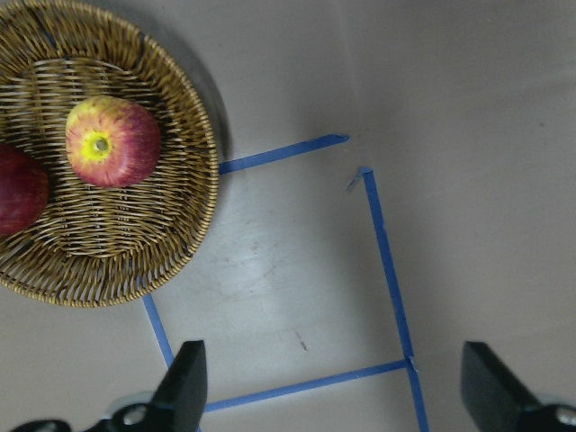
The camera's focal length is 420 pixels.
How much distance lies between the spot at pixel (86, 107) and the spot at pixel (121, 241), point to point in meters? No need to be exact. 0.13 m
Let me know the depth of the spot at pixel (169, 171). In meters, please. No need to be exact. 0.37 m
Find which of the spot at pixel (121, 241) and the spot at pixel (86, 107) lies farther from the camera. the spot at pixel (121, 241)
How far off is the spot at pixel (398, 214) from whoever took this picture in meters? No need to be exact. 0.39 m
How far off is the spot at pixel (432, 292) from whoever took this picture in meters? No need to be exact. 0.41 m
What distance is the spot at pixel (84, 267) from the camera at in meters? No need to be exact. 0.39 m
Need depth of the spot at pixel (103, 46) from the camera. In meters, please. No need to be exact. 0.34 m
